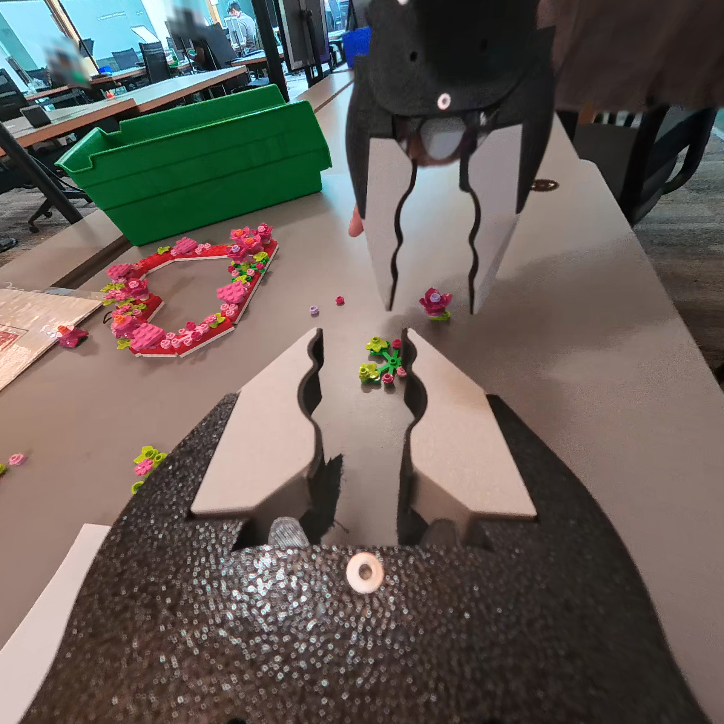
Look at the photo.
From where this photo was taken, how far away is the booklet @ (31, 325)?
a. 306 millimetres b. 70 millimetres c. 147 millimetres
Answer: a
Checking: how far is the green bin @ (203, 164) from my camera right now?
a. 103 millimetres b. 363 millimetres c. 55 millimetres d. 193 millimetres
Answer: b
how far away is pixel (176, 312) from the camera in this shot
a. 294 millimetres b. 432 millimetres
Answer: a
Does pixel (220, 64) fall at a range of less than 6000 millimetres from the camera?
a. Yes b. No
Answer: a
